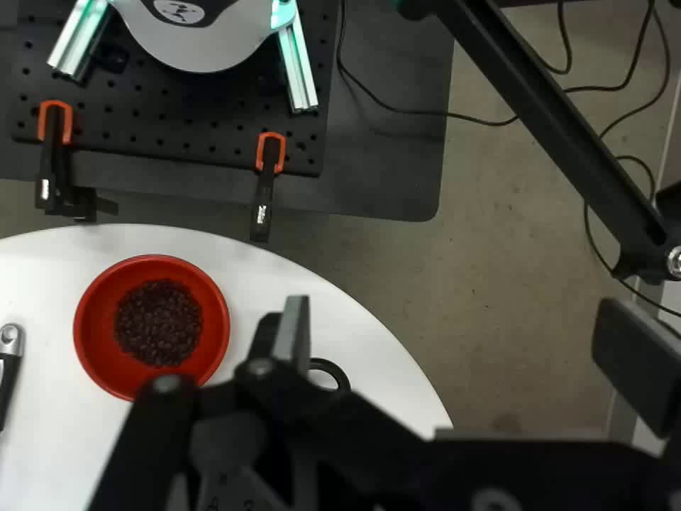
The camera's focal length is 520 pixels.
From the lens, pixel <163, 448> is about 9.0 centimeters away.
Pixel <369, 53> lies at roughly 57.5 centimeters from the camera.
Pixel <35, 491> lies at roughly 60.3 centimeters from the camera.
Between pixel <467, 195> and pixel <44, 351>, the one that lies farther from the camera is pixel <467, 195>.
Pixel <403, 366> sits 66.9 centimeters from the camera.
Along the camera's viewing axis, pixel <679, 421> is 9.3 centimeters out.
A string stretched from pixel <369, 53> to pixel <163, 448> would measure 55.2 centimeters.
